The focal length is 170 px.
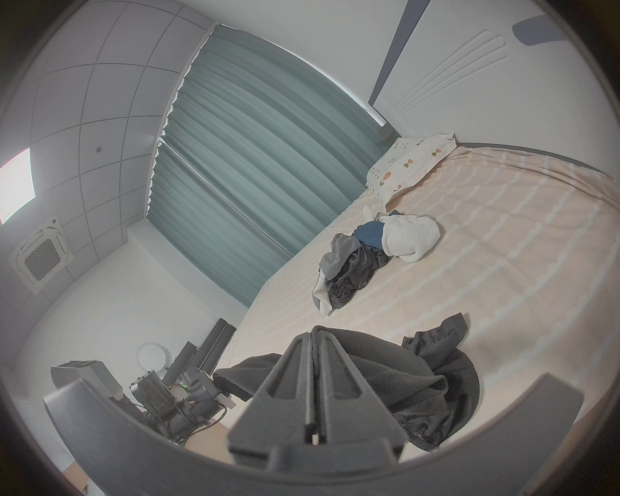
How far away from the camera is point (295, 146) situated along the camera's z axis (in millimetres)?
1476

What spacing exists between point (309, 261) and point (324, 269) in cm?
64.2

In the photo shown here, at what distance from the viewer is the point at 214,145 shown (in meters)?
1.569

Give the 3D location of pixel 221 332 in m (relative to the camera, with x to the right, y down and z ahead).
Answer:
(-1.472, 1.396, 2.415)

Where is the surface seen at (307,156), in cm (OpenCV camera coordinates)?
(-1.7, -89.9, 150.5)

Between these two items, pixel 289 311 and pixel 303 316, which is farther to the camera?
pixel 289 311

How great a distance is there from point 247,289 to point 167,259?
1.578 m

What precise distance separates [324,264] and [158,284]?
3343 mm

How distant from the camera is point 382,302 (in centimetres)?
38.8

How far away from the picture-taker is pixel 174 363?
164.7 centimetres

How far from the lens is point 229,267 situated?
2.546m

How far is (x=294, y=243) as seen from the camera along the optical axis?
2.066m

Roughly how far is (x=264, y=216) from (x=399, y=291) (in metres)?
1.819

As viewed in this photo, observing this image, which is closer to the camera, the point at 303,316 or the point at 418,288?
the point at 418,288

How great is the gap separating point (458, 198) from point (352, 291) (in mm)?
421

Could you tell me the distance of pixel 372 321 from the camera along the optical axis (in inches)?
14.38

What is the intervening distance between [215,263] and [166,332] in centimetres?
147.4

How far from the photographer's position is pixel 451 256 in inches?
11.59

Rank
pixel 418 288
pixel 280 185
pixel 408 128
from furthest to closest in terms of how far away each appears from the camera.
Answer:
pixel 280 185, pixel 408 128, pixel 418 288

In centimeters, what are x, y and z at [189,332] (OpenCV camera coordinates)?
(-204.2, 142.0, 228.6)

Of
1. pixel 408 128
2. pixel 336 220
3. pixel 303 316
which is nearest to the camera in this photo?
pixel 303 316

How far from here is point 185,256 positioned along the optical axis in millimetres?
2680

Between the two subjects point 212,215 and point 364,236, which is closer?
point 364,236
